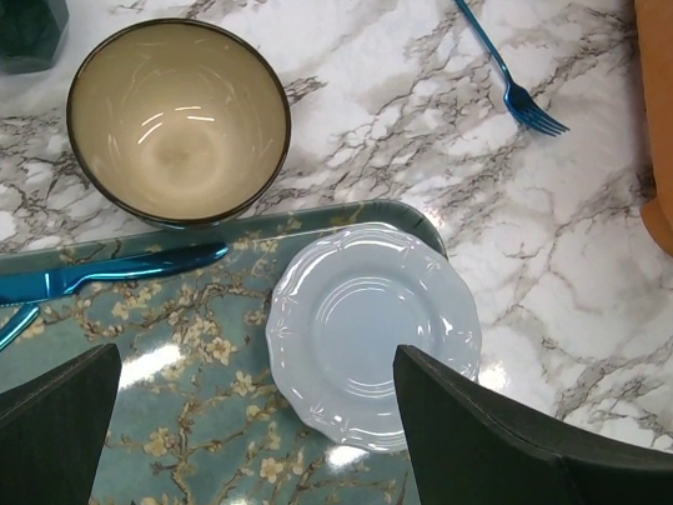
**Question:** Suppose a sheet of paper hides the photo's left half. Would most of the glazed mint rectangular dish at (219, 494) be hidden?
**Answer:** yes

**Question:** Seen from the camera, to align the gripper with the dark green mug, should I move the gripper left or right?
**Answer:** left

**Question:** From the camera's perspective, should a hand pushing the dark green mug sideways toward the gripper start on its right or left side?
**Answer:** left

